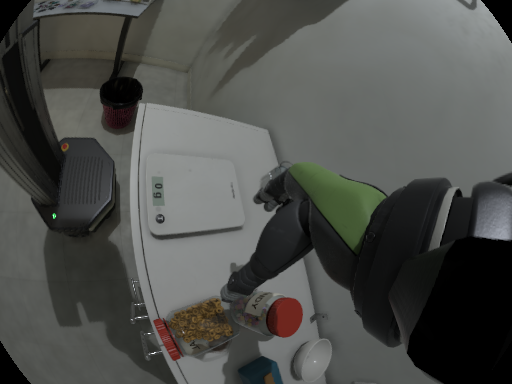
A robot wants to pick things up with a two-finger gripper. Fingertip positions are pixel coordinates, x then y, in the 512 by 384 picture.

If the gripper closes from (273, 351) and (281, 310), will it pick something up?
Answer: No

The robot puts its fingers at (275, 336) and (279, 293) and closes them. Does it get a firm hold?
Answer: Yes

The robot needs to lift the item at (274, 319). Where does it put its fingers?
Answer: [[270, 337], [282, 294]]

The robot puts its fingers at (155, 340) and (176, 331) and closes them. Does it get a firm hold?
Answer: Yes

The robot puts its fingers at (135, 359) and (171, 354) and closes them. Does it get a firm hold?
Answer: No

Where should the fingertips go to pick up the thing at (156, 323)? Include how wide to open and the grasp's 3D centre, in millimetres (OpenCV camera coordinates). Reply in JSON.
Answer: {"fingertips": [[156, 342], [179, 334]], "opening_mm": 43, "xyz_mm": [-139, 231, 189]}

